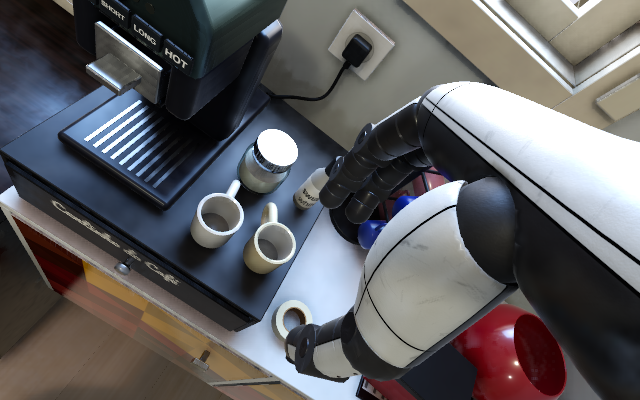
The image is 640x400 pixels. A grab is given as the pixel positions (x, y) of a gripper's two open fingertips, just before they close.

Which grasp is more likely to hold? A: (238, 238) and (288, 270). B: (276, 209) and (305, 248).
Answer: A

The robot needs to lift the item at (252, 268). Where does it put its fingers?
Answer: [[245, 227], [293, 264]]

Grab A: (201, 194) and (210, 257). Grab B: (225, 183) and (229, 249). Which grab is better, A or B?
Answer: B

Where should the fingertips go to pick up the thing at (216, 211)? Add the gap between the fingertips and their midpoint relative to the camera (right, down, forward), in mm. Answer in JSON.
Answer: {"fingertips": [[176, 223], [247, 215]], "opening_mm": 85, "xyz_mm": [-127, 23, 413]}

